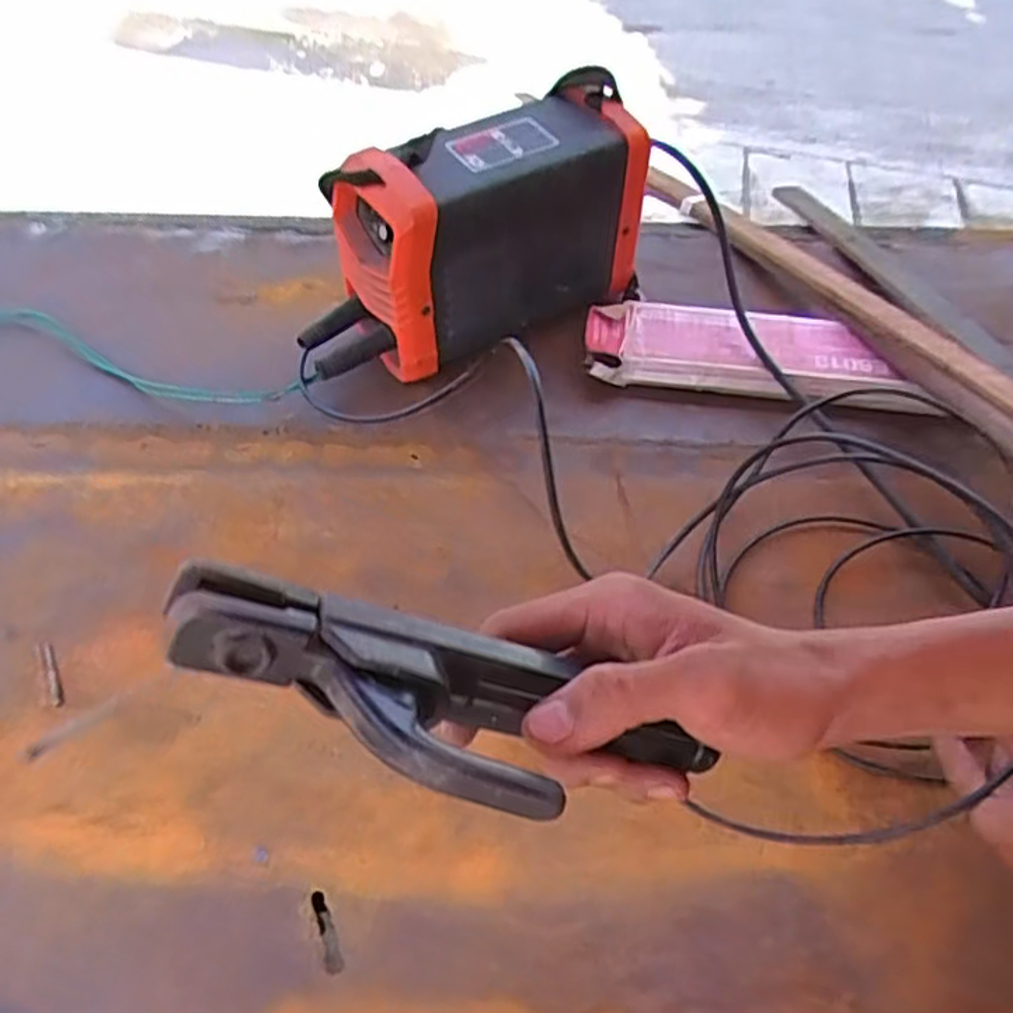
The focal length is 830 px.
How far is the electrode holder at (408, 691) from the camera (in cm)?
24.8
